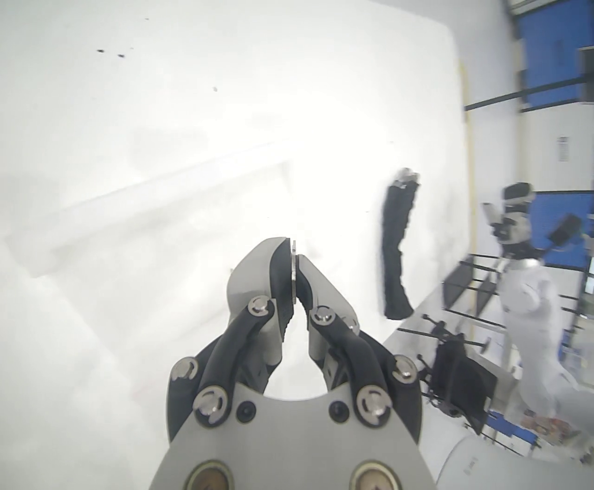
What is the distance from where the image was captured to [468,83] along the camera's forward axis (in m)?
2.019

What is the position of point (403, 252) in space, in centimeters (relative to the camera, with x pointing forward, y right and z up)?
(45.8, 23.0, 0.5)

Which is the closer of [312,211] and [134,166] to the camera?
[134,166]

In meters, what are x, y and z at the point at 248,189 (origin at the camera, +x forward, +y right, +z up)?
(0.252, -0.051, 0.074)

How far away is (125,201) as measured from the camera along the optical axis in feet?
0.618

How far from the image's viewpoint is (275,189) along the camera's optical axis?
0.271m

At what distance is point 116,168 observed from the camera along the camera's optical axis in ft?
0.600

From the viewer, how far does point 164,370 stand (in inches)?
8.90

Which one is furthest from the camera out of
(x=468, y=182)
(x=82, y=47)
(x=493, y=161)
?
(x=493, y=161)

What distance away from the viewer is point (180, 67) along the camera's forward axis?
0.197 meters

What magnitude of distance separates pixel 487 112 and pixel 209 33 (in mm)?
3505

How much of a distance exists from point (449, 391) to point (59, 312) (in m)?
2.119

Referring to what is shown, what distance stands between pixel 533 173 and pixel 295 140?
4465mm

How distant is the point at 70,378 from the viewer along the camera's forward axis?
0.178 metres

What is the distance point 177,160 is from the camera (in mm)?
208

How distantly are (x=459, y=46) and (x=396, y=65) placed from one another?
2.577 m

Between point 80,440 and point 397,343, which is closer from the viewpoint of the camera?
point 80,440

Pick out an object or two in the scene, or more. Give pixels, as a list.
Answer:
- key (293, 278)
